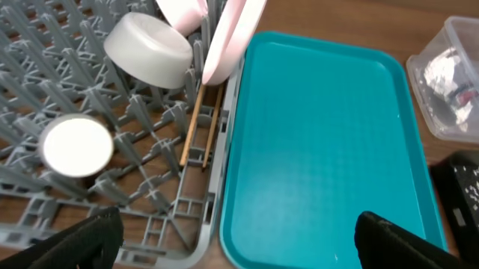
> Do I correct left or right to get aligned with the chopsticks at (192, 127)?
left
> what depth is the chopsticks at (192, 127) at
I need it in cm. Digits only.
33.9
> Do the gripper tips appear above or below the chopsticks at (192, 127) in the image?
below
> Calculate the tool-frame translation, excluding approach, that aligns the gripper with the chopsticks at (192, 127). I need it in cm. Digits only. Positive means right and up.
(-6.6, -6.7)
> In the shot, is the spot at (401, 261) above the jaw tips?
no
